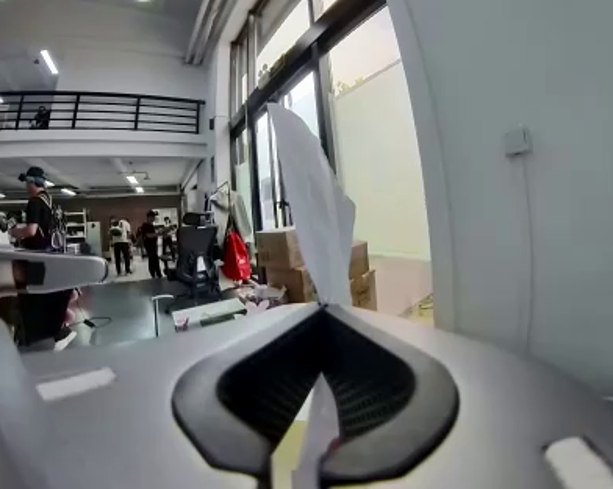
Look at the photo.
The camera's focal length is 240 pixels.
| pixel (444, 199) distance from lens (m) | 0.79 |
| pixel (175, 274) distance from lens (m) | 2.52 |
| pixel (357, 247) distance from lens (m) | 1.28 |
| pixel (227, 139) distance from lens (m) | 3.63 |
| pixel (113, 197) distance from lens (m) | 4.99 |
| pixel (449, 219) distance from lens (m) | 0.79 |
